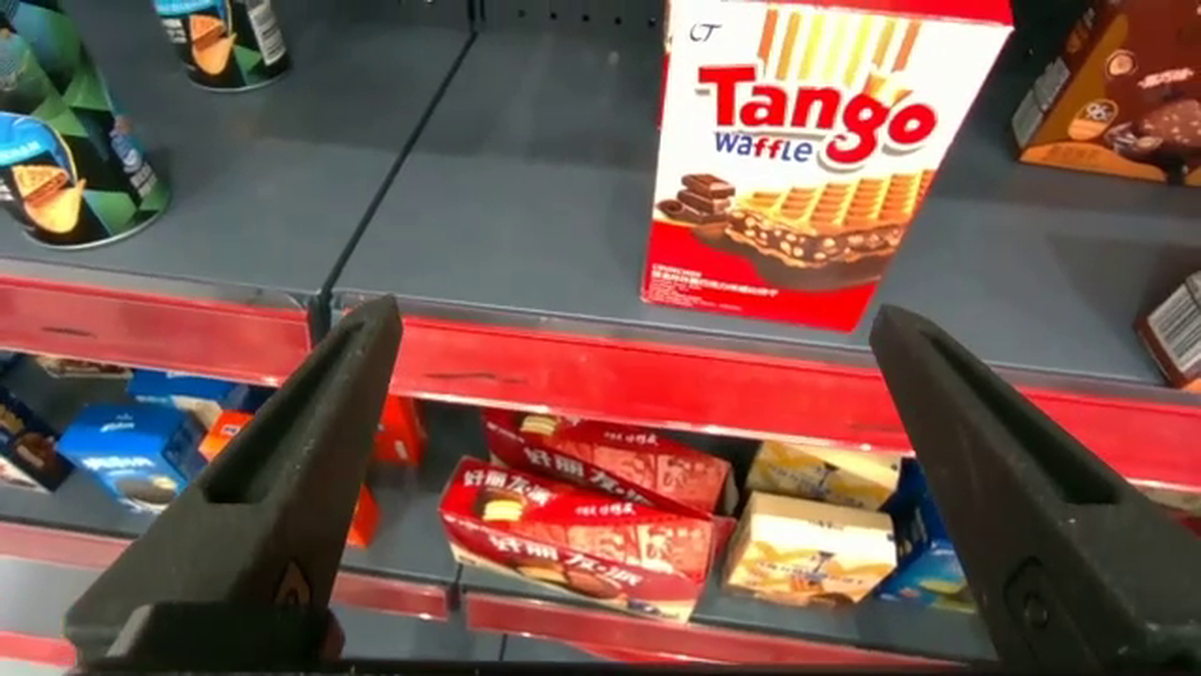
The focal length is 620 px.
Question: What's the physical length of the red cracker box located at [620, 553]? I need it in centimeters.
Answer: 24.7

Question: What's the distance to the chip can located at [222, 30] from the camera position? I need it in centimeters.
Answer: 38.1

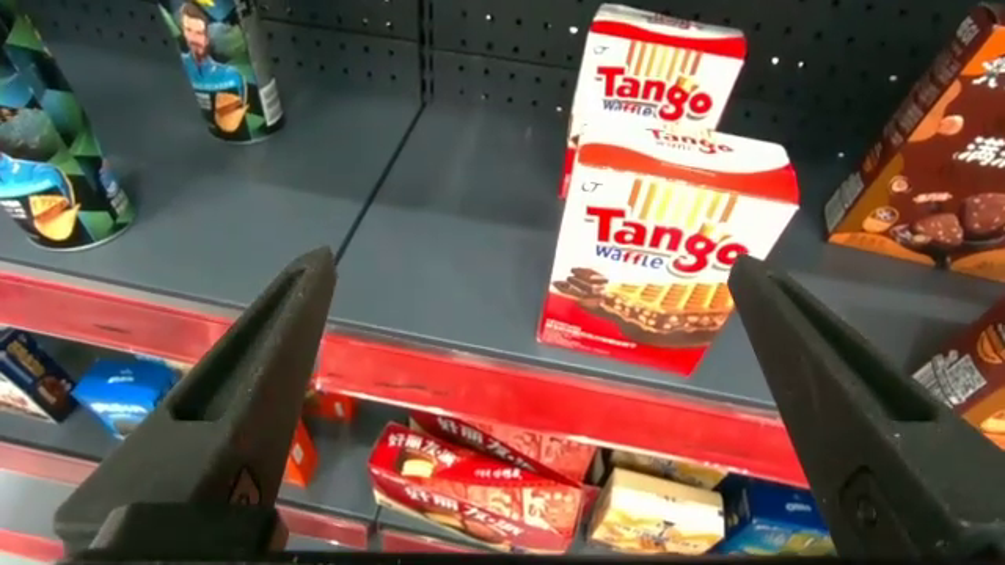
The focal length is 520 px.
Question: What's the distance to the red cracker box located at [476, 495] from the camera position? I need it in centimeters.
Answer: 58.6

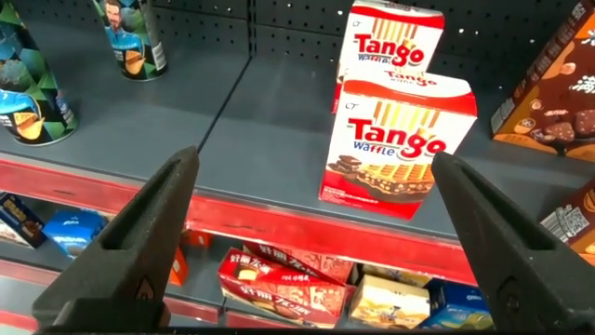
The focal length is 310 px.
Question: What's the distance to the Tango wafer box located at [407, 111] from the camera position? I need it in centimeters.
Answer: 22.7

